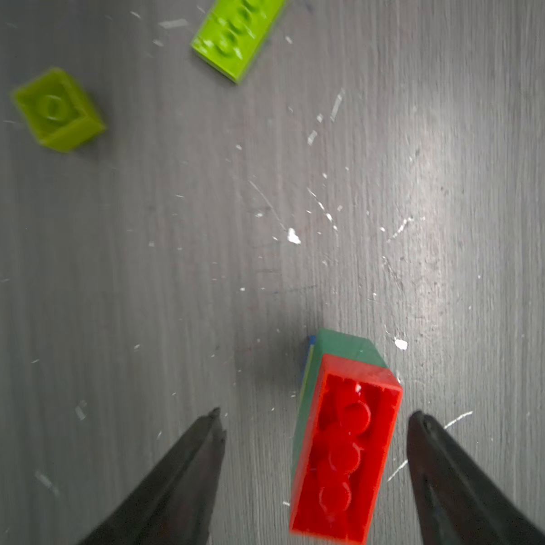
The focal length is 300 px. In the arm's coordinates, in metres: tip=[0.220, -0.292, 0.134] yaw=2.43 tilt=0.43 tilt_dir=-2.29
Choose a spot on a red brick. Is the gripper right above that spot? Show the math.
Red brick: at (347, 453)
Going straight down, the gripper lands at: (308, 394)
Gap right in the image ≈ 0.014 m
Gap up in the image ≈ -0.019 m
Image right, in the arm's axes = (cos(yaw), sin(yaw)) = (cos(2.43), sin(2.43)) = (-0.757, 0.653)
Image up, in the arm's axes = (-sin(yaw), cos(yaw)) = (-0.653, -0.757)
Move = gap right · image right + gap up · image up = 0.014 · (-0.757, 0.653) + (-0.019) · (-0.653, -0.757) = (0.002, 0.024) m
New position = tip + move = (0.220, -0.292) + (0.002, 0.024) = (0.222, -0.268) m
Length of the move = √(0.002² + 0.024²) = 0.024 m
Lined up (within 0.02 m)? 0.024 ≥ 0.02, so no
